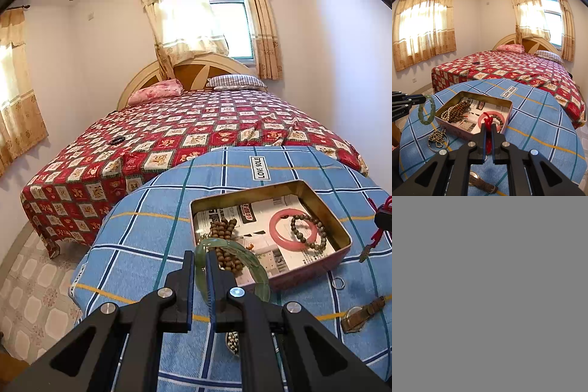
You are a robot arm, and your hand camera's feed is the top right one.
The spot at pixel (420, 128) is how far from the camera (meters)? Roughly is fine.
0.23 m
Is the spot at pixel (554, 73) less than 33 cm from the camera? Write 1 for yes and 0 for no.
0
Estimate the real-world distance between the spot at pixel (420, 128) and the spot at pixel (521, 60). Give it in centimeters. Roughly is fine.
125 cm
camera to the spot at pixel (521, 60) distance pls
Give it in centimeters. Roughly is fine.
111 cm
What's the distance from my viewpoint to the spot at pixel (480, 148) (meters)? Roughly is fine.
0.07 m
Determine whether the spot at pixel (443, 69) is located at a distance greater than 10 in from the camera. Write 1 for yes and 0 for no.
1
